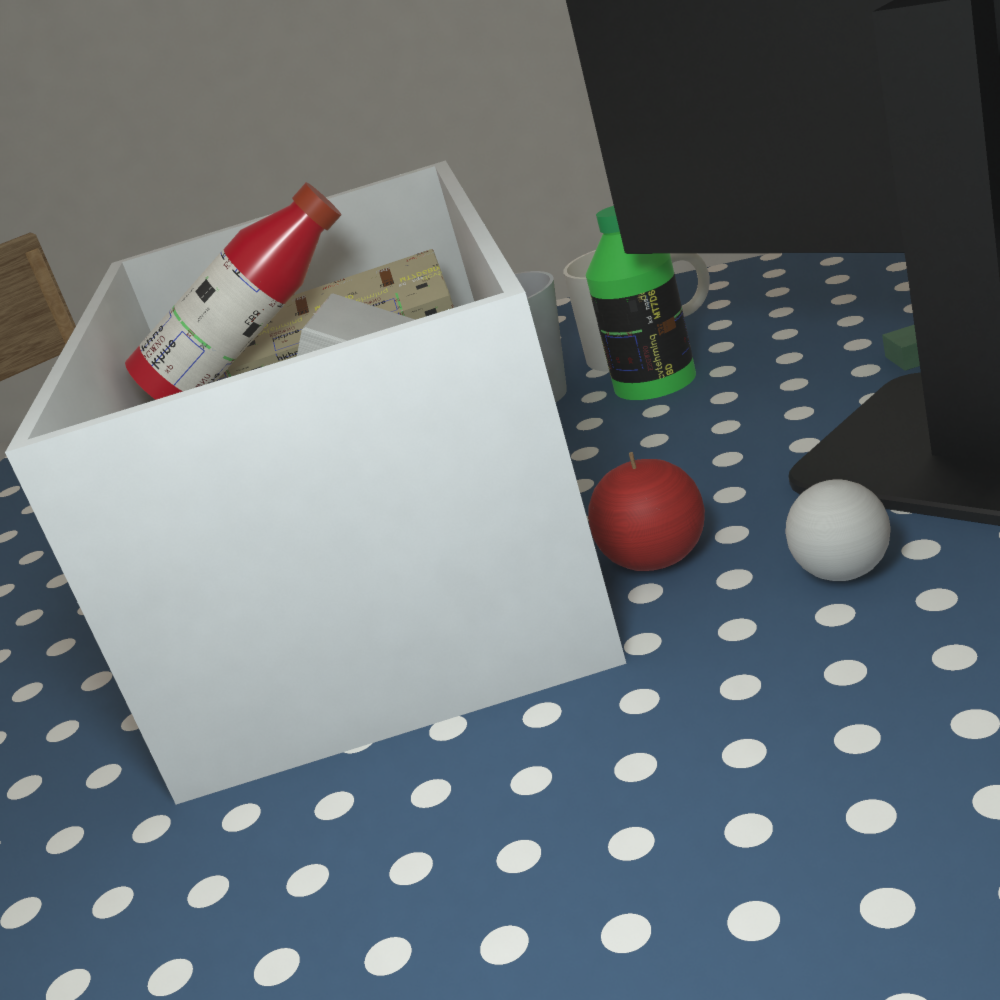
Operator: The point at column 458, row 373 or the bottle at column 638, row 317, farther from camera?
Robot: the bottle at column 638, row 317
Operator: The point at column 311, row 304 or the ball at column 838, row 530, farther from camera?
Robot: the point at column 311, row 304
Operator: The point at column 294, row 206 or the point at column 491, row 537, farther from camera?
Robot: the point at column 294, row 206
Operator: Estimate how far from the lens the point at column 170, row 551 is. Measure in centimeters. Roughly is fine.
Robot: roughly 65cm
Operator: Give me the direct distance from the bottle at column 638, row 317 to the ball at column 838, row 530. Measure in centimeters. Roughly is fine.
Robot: roughly 35cm
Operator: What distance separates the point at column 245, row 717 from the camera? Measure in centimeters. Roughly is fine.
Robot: roughly 69cm
